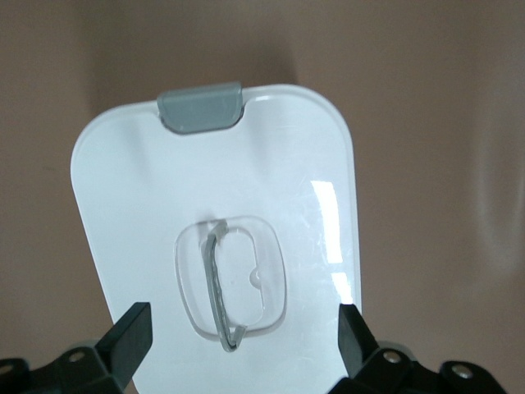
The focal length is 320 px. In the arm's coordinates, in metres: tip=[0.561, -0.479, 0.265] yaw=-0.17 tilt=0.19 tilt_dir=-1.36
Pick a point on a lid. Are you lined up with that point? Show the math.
Lid: at (225, 225)
Spot straight below the gripper: (243, 234)
Error right in the image ≈ -0.016 m
Error up in the image ≈ 0.009 m
Image right, in the arm's axes = (cos(yaw), sin(yaw)) = (cos(-0.17), sin(-0.17)) = (0.986, -0.169)
Image up, in the arm's axes = (-sin(yaw), cos(yaw)) = (0.169, 0.986)
Move = error right * image right + error up * image up = -0.016 * (0.986, -0.169) + 0.009 * (0.169, 0.986) = (-0.014, 0.012) m
Goal = tip + move = (0.561, -0.479) + (-0.014, 0.012) = (0.547, -0.467) m
Distance to move = sqrt((-0.014)^2 + 0.012^2) = 0.018 m
Lined up (within 0.02 m)? 0.018 < 0.02, so yes
